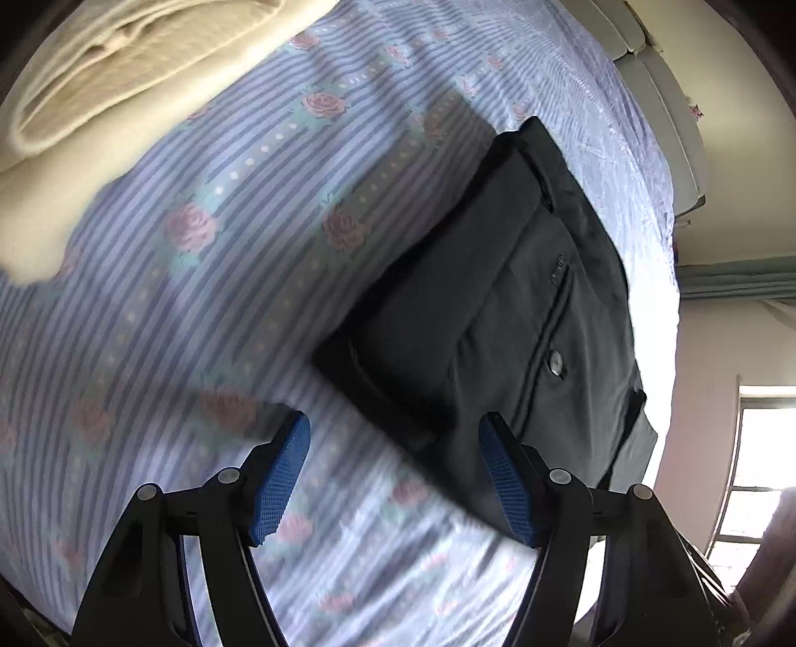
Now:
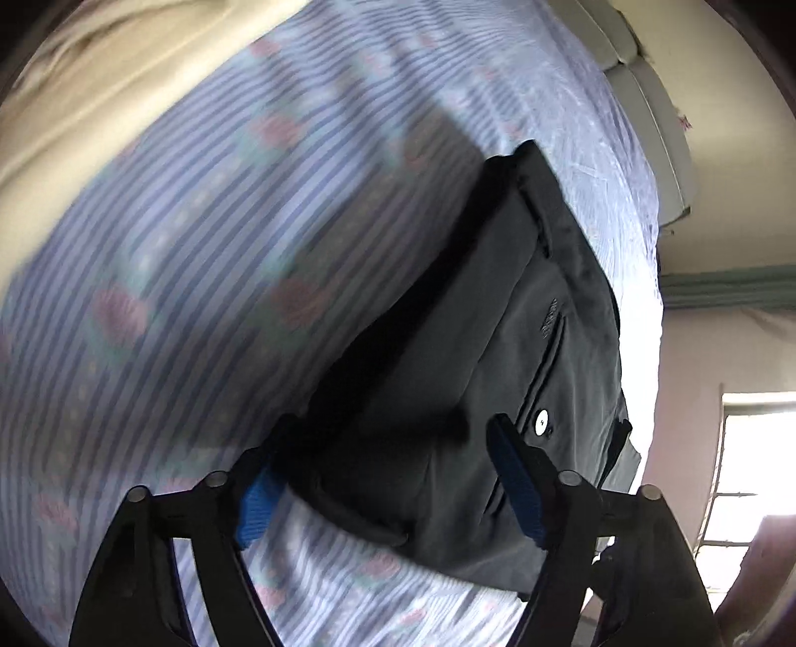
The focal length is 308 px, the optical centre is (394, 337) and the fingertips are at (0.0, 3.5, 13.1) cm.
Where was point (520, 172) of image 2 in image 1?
[522, 138]
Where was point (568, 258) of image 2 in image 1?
[573, 217]
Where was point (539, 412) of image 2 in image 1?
[553, 352]
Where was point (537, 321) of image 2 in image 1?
[546, 269]
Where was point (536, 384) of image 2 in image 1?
[549, 325]
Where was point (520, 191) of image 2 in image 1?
[522, 154]
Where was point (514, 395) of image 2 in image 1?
[529, 330]
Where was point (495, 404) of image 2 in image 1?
[510, 333]
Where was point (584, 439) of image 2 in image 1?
[597, 394]
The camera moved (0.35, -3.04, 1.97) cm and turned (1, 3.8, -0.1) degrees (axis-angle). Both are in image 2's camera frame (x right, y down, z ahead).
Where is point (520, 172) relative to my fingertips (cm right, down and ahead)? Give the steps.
Same point in image 1: (522, 138)
Lens distortion: too large to triangulate
Depth by eye ≈ 13.5 cm
Right of the camera ≈ 6.6 cm
Down from the camera ≈ -8.7 cm
Offset = (right, down, depth) - fingertips = (6.6, -8.7, 13.5) - (0.0, 3.5, 13.1) = (6.6, -12.2, 0.4) cm
Would closing now pinch that exact spot? no
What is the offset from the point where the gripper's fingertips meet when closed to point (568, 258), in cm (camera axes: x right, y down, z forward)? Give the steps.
Same point in image 1: (573, 217)
Lens distortion: too large to triangulate
Depth by eye ≈ 18.2 cm
Right of the camera ≈ 11.9 cm
Down from the camera ≈ -5.5 cm
Offset = (right, down, depth) - fingertips = (11.9, -5.5, 18.2) - (0.0, 3.5, 13.1) = (11.9, -9.0, 5.1) cm
Would closing now pinch that exact spot? no
